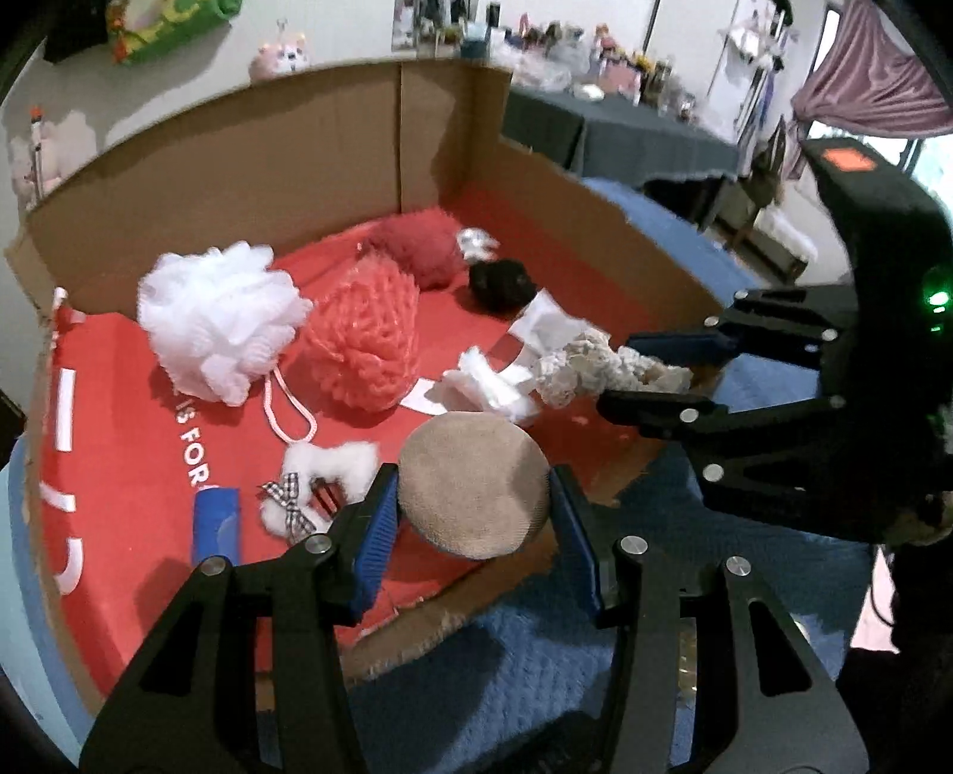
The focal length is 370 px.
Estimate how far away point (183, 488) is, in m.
0.140
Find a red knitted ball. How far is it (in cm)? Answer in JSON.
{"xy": [362, 331], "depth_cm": 15.2}
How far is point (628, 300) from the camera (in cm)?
22.0
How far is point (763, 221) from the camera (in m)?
1.536
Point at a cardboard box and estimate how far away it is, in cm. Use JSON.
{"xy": [335, 149], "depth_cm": 20.8}
